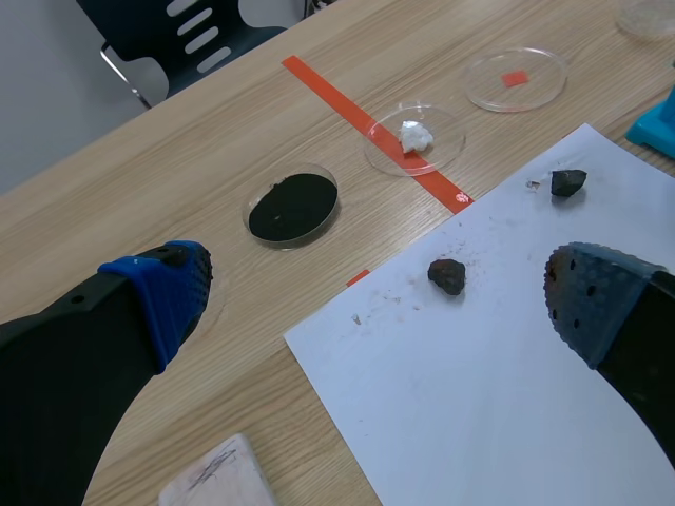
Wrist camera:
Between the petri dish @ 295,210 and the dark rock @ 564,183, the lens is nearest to the dark rock.
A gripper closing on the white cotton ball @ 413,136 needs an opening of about 0.028 m.
